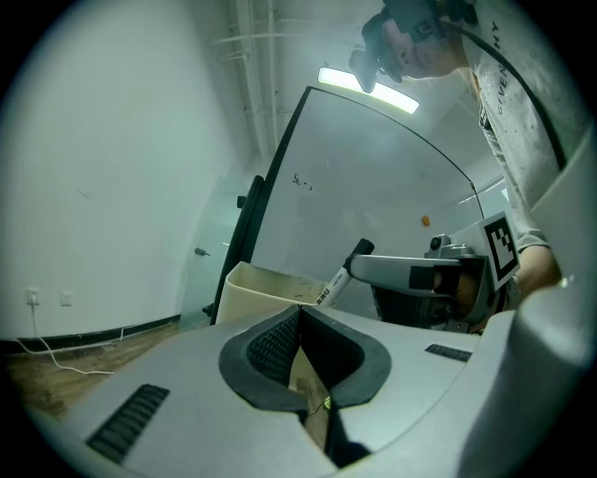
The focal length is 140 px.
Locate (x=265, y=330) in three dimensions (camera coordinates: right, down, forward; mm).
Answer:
(-18, 51, 68)

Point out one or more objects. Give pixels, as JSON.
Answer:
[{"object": "ceiling strip light", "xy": [391, 96]}]

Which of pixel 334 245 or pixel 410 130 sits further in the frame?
pixel 410 130

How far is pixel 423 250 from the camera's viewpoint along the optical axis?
0.304 metres

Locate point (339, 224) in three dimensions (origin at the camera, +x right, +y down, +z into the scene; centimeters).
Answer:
(8.4, -2.8, 27.8)

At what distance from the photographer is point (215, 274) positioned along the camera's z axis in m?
2.148

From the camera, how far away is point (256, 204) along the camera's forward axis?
259 mm

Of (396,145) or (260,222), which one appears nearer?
(260,222)

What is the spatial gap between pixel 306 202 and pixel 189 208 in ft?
5.972

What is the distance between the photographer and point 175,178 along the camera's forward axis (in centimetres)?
116.4

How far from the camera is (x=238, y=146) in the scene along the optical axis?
2142 mm

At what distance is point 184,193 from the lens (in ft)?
4.375

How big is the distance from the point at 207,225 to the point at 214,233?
20.7cm

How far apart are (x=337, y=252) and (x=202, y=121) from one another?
2.135 m

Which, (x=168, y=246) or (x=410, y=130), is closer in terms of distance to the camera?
(x=410, y=130)

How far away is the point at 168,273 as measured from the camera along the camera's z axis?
1.258 metres

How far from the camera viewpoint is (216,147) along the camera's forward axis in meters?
1.641

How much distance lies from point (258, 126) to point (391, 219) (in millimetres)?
2914
